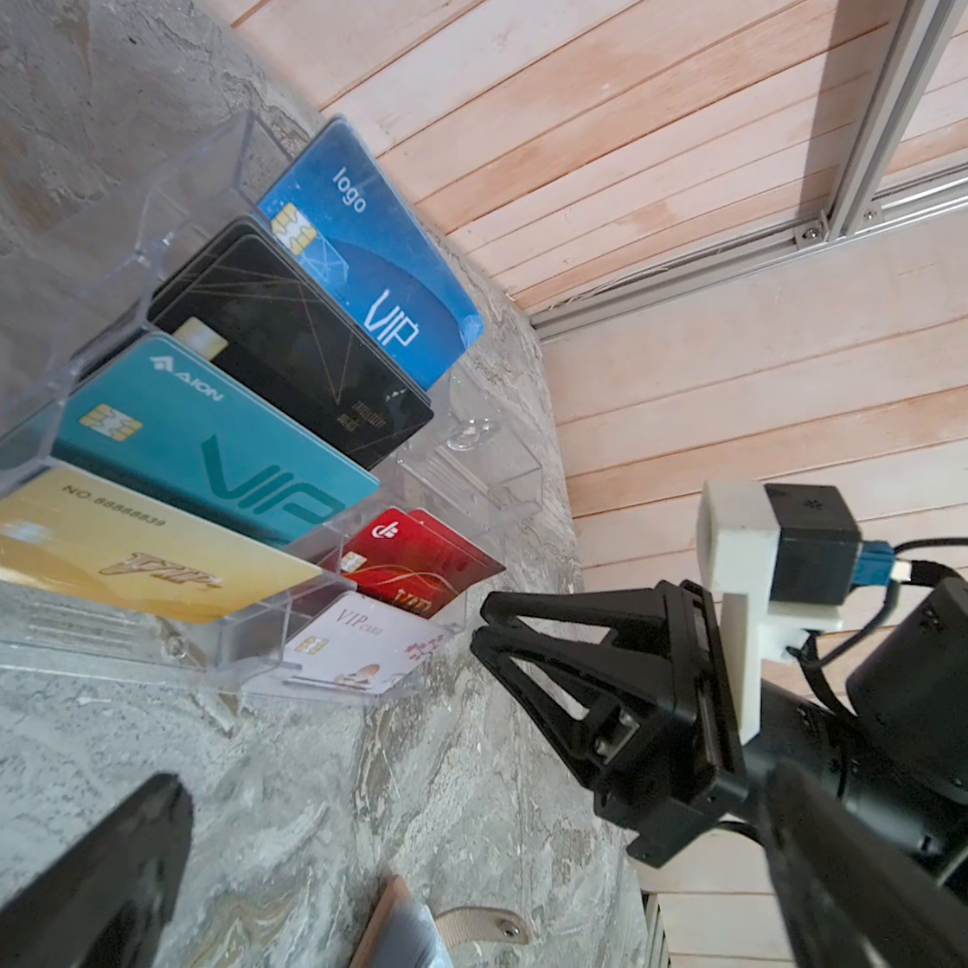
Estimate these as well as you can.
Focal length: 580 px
- Is the red credit card @ (404, 562) still farther away than 30 cm along the line the tool tip is pointing?
- no
- Left of the end effector or right of it, where's the blue-grey card @ (341, 220)?
- To line up with the blue-grey card @ (341, 220), the gripper must shift left.
- Would moving the gripper 4.9 cm in its pointing direction leave it still before the blue-grey card @ (341, 220)?
- yes
- In this wrist-cam shot, is the red credit card @ (404, 562) on the left or the right side of the fingers?
- In this image, the red credit card @ (404, 562) sits on the gripper's left.
